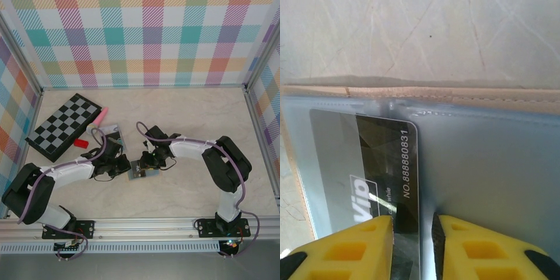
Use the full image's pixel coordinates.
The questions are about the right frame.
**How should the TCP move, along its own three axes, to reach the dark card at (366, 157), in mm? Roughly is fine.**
left by 19 mm, up by 25 mm, forward by 13 mm

